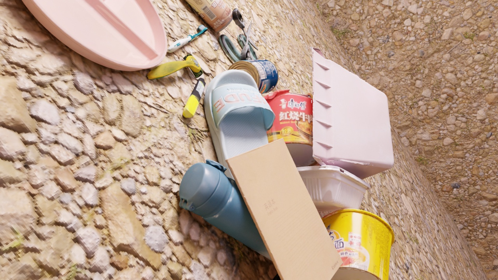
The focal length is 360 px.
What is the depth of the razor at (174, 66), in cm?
56.2
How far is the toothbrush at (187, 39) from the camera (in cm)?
66.0
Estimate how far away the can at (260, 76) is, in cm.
72.9
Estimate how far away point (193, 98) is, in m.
0.571
